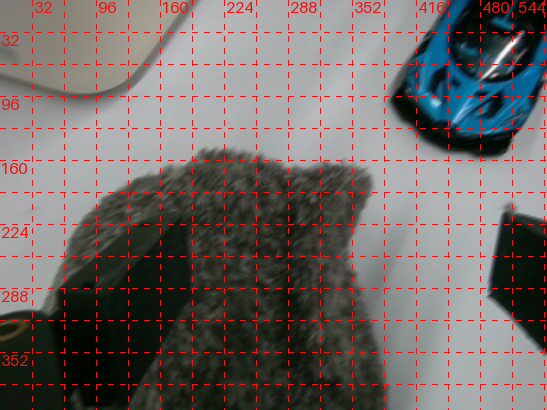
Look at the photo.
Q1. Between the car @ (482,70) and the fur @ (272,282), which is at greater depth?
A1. the car

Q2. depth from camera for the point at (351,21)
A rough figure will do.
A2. roughly 0.24 m

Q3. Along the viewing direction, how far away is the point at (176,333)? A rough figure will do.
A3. roughly 0.12 m

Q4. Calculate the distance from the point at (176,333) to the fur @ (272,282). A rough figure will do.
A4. roughly 0.04 m

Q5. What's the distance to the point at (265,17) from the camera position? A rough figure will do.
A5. roughly 0.24 m

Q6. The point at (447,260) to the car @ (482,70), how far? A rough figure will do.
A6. roughly 0.10 m

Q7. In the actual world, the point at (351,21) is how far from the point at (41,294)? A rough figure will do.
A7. roughly 0.23 m

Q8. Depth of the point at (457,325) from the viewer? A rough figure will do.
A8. roughly 0.16 m

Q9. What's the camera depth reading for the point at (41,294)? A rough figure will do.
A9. roughly 0.17 m

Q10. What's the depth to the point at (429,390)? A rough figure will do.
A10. roughly 0.15 m

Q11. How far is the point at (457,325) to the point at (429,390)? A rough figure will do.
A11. roughly 0.03 m

